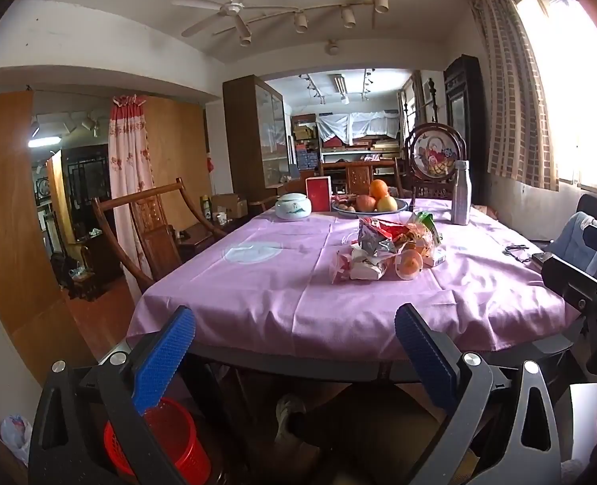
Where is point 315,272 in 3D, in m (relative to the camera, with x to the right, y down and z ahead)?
(0.034, 0.060, 0.486)

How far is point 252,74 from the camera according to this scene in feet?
7.871

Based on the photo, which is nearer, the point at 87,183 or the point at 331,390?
the point at 331,390

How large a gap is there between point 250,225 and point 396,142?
16.725ft

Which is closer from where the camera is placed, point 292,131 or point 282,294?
point 282,294

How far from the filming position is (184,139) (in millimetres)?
2276

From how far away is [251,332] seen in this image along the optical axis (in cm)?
34.7

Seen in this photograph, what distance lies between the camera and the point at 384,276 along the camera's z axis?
17.42 inches

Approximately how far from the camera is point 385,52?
2.006 m

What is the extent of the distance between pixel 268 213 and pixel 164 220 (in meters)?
0.507

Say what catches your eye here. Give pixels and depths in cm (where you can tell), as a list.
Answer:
- worktop (254, 301): 37.9 cm
- red basket (162, 440)

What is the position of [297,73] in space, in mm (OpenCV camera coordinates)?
(0, -2036, 2452)

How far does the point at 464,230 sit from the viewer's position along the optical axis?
63.6 cm

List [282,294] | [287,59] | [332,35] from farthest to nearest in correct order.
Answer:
[287,59] > [332,35] > [282,294]

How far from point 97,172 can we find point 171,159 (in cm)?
214.5

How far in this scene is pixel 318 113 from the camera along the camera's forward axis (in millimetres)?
5137

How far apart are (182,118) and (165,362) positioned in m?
2.804

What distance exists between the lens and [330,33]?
6.242 feet
